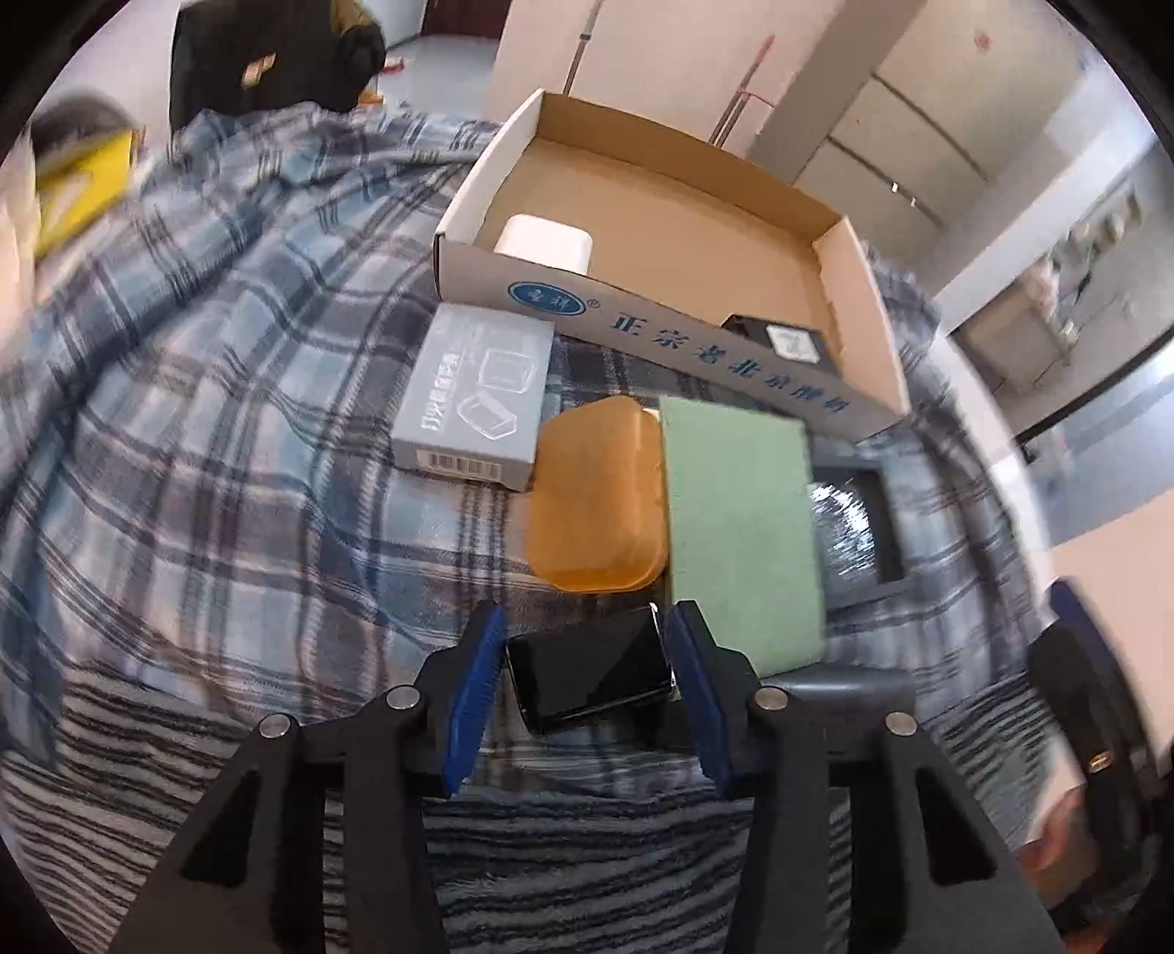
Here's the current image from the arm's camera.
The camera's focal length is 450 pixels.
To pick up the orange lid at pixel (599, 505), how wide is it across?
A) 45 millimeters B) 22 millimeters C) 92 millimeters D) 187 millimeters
A)
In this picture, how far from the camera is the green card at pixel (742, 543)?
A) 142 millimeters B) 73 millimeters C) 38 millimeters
A)
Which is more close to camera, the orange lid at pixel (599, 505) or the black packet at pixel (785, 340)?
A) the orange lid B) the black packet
A)
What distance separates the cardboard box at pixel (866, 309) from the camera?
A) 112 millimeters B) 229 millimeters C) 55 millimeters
B)
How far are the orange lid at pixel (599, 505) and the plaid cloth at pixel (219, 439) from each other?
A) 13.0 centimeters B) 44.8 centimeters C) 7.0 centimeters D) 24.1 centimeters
A)
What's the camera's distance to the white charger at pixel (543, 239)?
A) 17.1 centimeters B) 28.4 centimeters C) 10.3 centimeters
A)
